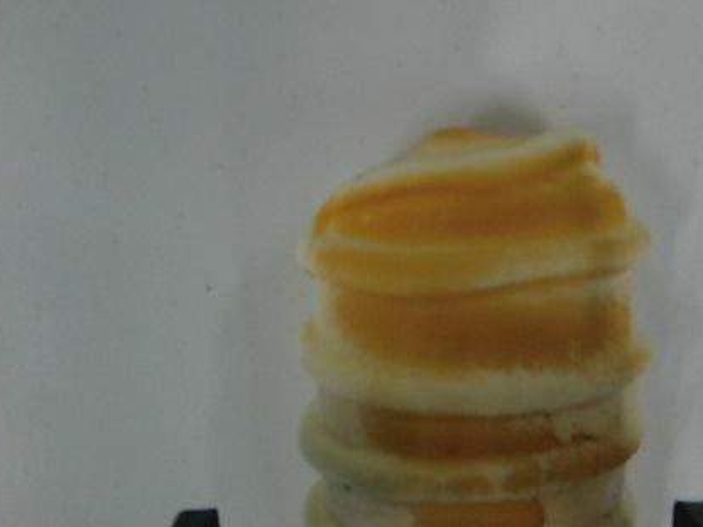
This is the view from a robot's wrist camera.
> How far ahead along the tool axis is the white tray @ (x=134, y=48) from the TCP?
Roughly 0.012 meters.
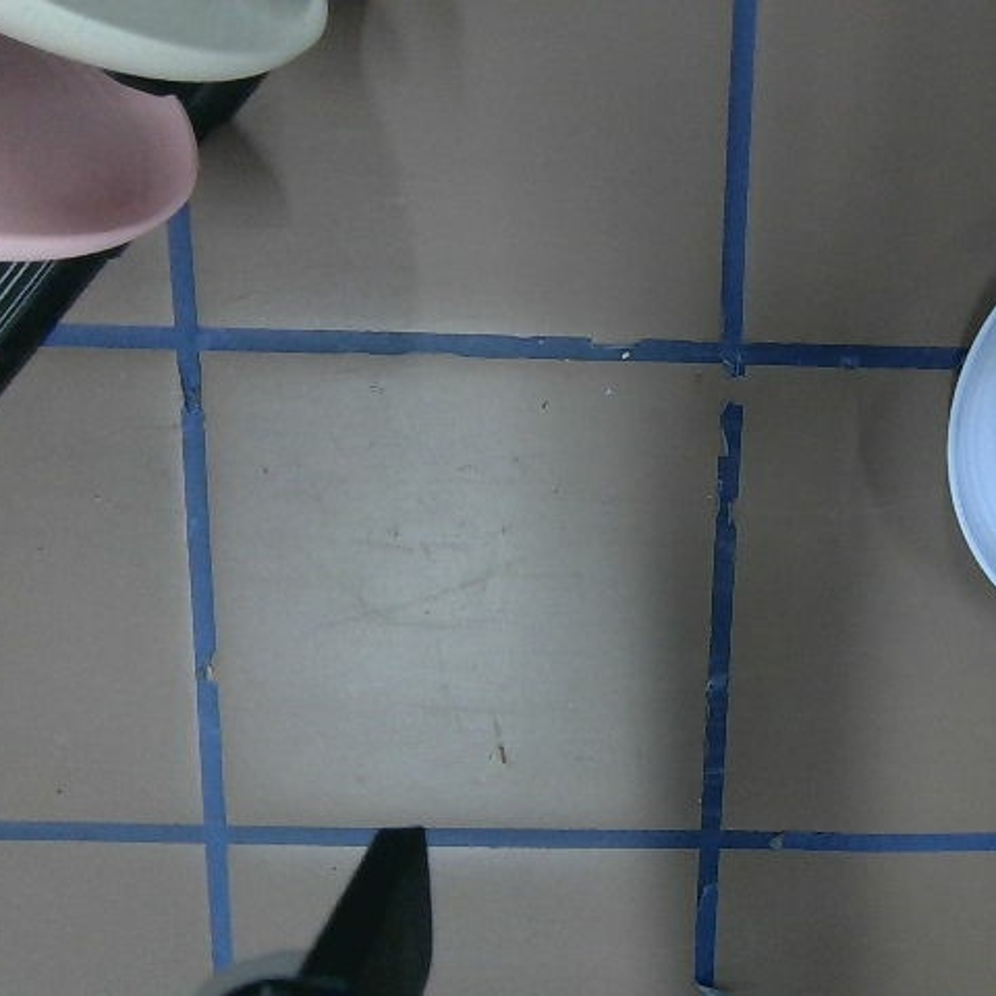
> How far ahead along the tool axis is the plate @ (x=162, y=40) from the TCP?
Roughly 0.131 meters.
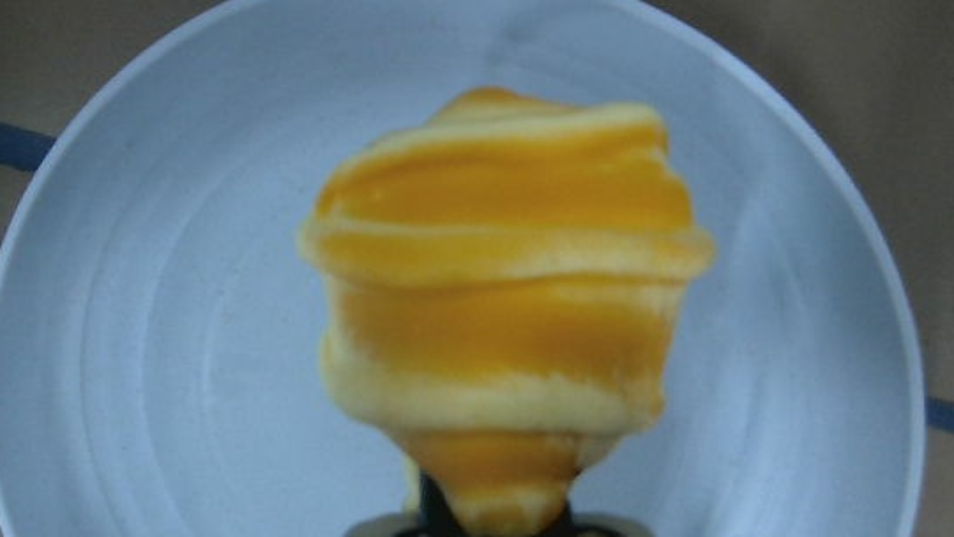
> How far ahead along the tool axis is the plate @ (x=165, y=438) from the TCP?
Roughly 0.041 meters.
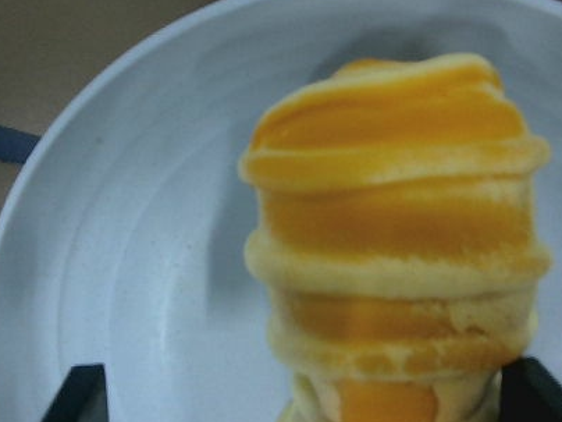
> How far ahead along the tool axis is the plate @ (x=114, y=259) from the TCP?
Roughly 0.021 meters.
